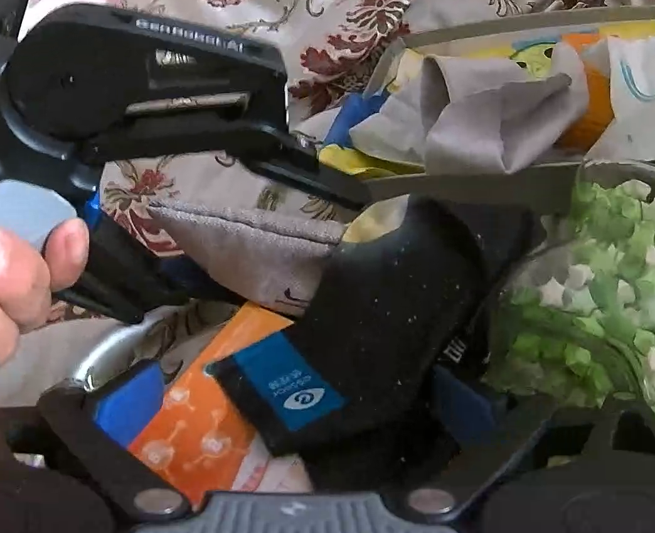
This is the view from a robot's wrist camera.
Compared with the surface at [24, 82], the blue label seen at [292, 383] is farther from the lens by 5 centimeters.
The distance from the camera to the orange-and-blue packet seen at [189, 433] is 15 centimeters.
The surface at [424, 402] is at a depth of 15 centimeters.
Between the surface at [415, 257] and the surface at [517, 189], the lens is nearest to the surface at [415, 257].
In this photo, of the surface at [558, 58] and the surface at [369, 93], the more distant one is the surface at [369, 93].
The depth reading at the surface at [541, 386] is 15 centimeters.
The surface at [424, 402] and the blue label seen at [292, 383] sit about 5 centimeters from each other.
